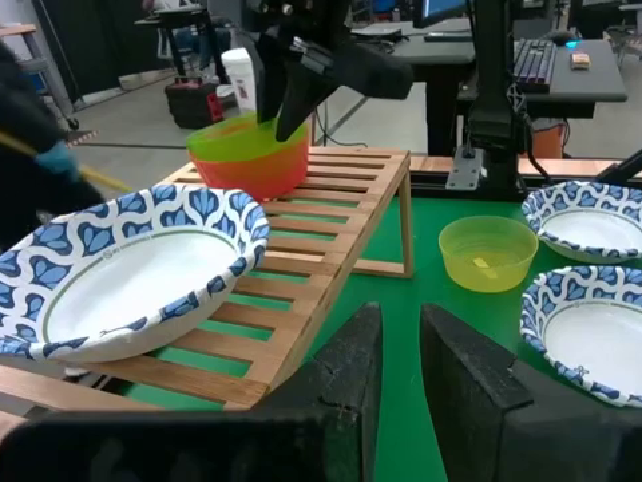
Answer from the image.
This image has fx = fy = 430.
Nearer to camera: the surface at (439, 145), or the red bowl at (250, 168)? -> the red bowl at (250, 168)
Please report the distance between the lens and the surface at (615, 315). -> 42.7 cm
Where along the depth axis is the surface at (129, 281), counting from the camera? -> 31.4 cm
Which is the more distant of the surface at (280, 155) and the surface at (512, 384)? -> the surface at (280, 155)
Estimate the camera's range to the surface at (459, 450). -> 7.4 cm
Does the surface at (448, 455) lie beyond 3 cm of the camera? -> yes
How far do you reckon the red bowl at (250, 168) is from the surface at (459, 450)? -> 33.5 cm
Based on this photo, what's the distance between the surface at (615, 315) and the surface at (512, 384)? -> 46.5 cm
